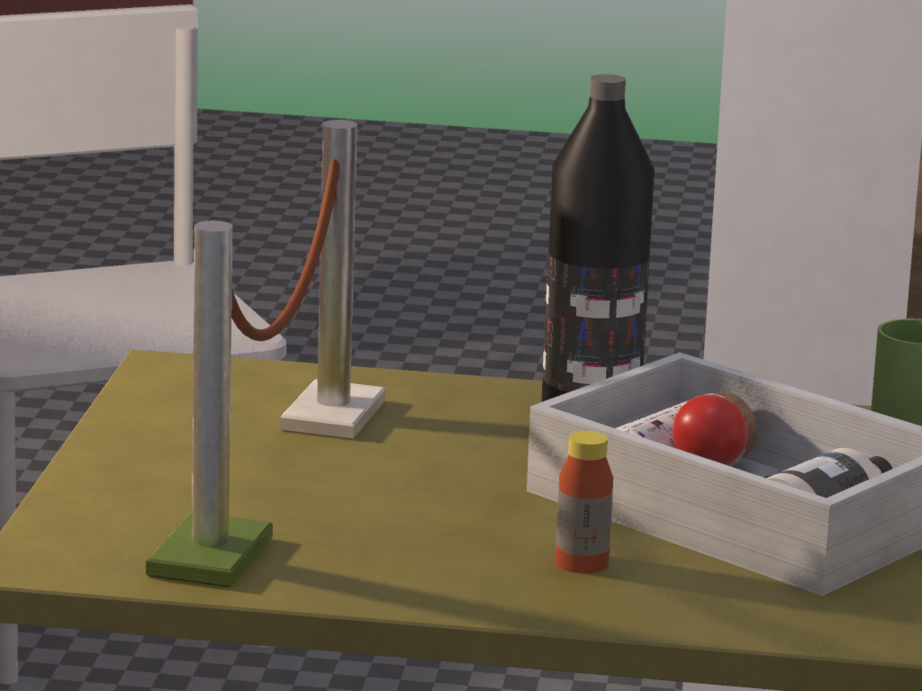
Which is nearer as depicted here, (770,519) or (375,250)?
(770,519)

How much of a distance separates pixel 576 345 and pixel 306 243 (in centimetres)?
368.8

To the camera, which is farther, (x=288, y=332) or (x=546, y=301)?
(x=288, y=332)

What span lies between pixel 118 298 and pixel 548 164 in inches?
102.11

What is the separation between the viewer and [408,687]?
14.355 ft

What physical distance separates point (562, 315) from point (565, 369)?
48 millimetres

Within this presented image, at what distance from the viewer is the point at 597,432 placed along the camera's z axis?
2.43 m

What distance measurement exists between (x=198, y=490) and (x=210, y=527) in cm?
3.1

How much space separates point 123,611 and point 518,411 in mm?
534

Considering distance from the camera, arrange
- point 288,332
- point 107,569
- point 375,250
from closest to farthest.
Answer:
point 107,569, point 288,332, point 375,250

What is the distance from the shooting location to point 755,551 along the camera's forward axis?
8.017 feet

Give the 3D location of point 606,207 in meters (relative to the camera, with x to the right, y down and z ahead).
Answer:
(0.123, -0.117, 2.650)

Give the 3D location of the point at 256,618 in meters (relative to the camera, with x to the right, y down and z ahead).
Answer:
(-0.154, 0.205, 2.349)

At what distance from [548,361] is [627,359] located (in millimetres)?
70

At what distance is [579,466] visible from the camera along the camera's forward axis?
94.97 inches

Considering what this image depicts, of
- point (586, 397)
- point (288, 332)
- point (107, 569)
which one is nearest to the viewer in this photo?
point (107, 569)

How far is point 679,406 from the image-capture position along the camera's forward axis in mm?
2607

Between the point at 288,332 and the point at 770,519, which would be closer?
the point at 770,519

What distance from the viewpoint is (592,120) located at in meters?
2.65

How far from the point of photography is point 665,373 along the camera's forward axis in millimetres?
2687

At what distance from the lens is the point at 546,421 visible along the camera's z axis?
2562 millimetres

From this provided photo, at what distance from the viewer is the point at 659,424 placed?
2565 millimetres

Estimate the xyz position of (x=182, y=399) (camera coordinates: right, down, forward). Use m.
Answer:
(-0.247, 0.048, 2.776)
